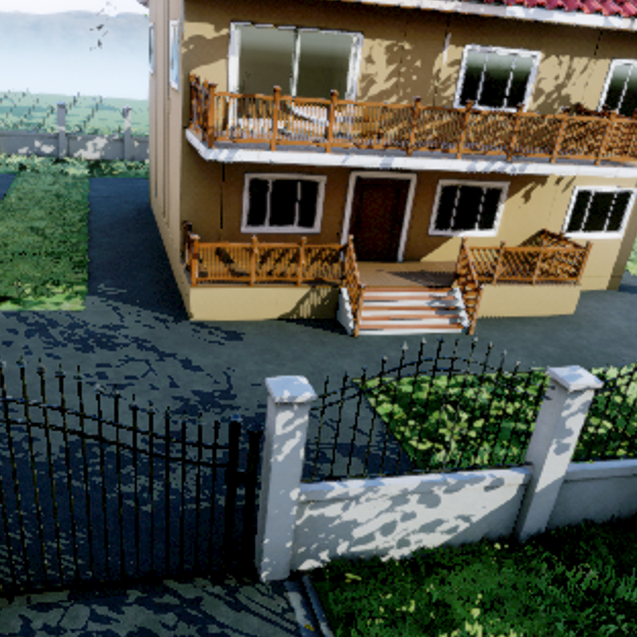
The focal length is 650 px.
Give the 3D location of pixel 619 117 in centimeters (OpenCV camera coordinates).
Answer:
(683, -446, 1647)

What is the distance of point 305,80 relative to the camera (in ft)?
77.7

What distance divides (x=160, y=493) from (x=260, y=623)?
105 inches

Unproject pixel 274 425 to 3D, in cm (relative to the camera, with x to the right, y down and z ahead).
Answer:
(-47, 113, 660)

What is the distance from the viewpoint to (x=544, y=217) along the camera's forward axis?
741 inches

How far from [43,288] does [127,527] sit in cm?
923

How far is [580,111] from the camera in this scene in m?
17.7

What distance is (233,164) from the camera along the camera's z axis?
15734 mm

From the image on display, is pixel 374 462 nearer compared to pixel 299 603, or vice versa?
pixel 299 603

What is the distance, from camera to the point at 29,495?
8.27 meters

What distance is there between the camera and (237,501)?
872 centimetres

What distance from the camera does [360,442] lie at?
1059 cm

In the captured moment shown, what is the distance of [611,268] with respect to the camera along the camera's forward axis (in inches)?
794

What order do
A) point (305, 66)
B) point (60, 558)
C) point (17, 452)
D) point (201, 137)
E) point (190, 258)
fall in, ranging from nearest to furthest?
point (60, 558) < point (17, 452) < point (201, 137) < point (190, 258) < point (305, 66)

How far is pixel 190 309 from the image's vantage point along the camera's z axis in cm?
1457

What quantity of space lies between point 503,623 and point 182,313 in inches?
400

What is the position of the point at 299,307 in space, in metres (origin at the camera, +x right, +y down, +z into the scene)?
(-0.51, -0.17, 15.36)

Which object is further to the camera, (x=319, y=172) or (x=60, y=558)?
(x=319, y=172)

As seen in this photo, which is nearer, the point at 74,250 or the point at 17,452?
the point at 17,452

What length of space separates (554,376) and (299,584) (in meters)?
3.82

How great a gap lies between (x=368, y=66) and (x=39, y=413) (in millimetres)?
10731

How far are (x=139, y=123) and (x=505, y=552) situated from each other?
45.5 m

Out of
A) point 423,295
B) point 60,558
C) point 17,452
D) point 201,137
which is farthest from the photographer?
point 423,295
